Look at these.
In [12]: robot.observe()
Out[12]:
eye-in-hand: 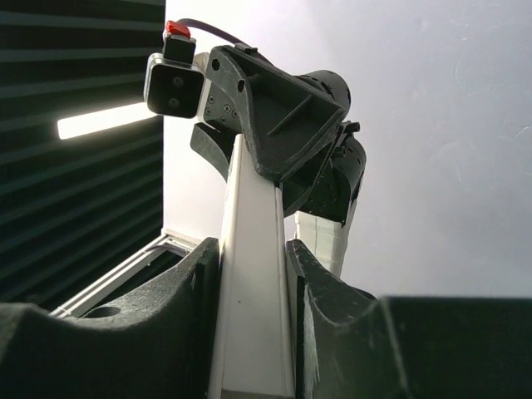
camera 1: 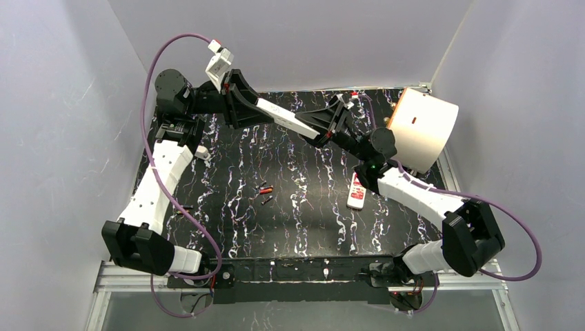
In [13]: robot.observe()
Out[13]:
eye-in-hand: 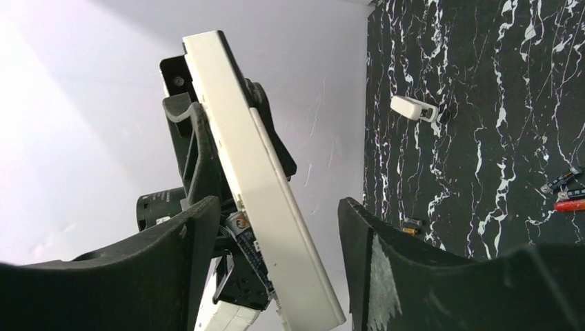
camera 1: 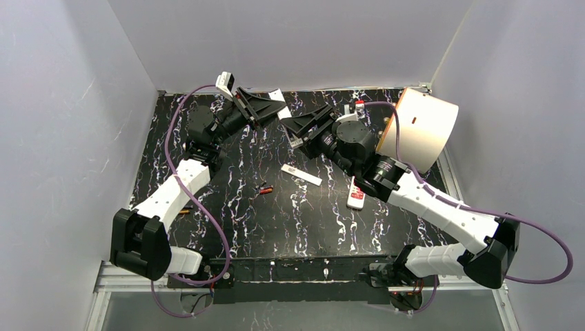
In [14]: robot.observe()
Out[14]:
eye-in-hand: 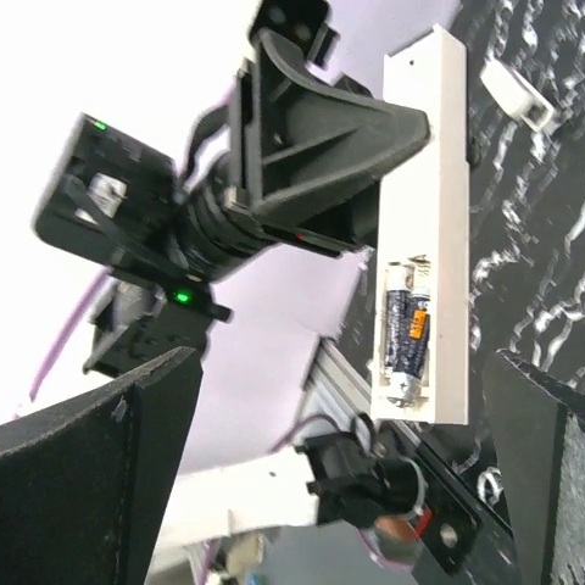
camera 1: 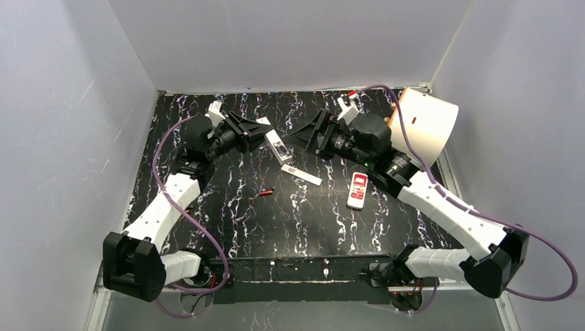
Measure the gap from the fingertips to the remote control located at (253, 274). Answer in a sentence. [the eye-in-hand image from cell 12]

I estimate 2.0 cm.

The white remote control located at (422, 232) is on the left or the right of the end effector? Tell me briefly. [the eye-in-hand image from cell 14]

right

